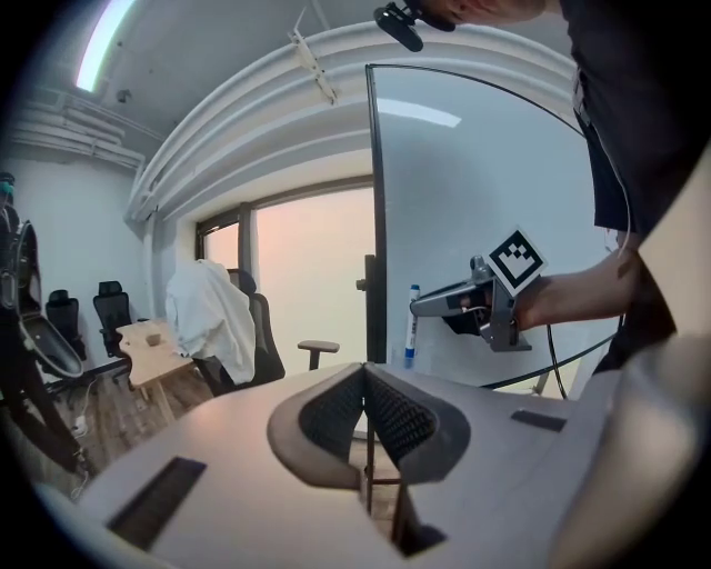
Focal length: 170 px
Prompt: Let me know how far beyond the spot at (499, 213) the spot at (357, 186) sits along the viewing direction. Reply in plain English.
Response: Relative to the camera, the spot at (357, 186) is deeper than the spot at (499, 213) by 30.6 inches.

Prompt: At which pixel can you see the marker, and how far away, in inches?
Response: (413, 326), 10.2 inches

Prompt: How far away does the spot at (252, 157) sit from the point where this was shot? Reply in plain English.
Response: Measured from the camera, the spot at (252, 157) is 35.9 inches away.

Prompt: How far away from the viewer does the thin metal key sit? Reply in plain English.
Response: I can't find the thin metal key in this picture.

